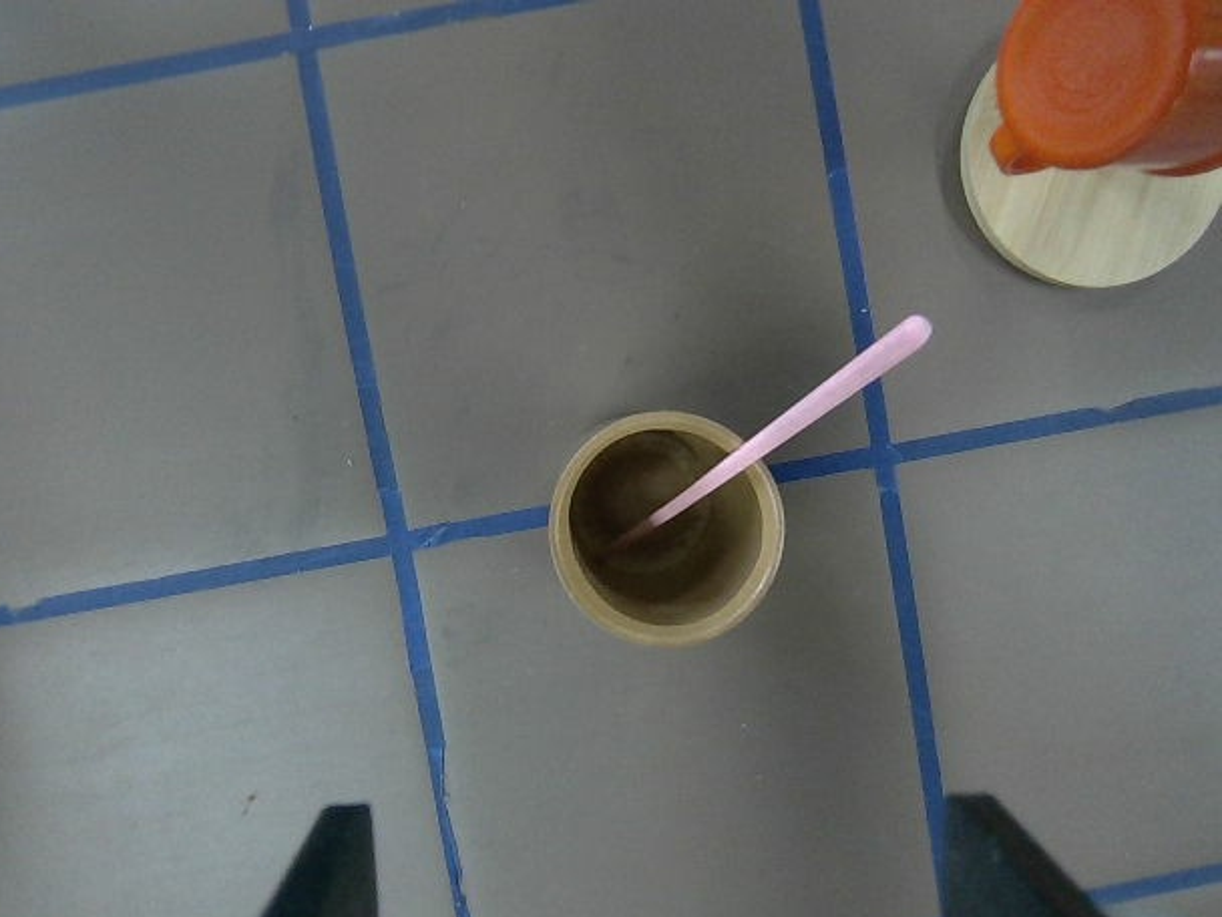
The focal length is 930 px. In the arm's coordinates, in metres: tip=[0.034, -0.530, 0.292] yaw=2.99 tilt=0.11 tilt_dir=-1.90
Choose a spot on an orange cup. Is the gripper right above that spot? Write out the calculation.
Orange cup: at (1108, 81)
Going straight down, the gripper lands at: (598, 601)
Error right in the image ≈ 0.158 m
Error up in the image ≈ 0.179 m
Image right, in the arm's axes = (cos(yaw), sin(yaw)) = (cos(2.99), sin(2.99)) = (-0.989, 0.151)
Image up, in the arm's axes = (-sin(yaw), cos(yaw)) = (-0.151, -0.989)
Move = error right × image right + error up × image up = 0.158 × (-0.989, 0.151) + 0.179 × (-0.151, -0.989) = (-0.183, -0.153) m
Goal = tip + move = (0.034, -0.530) + (-0.183, -0.153) = (-0.149, -0.683) m
Length of the move = √((-0.183)² + (-0.153)²) = 0.239 m
Lined up (within 0.02 m)? 0.239 ≥ 0.02, so no
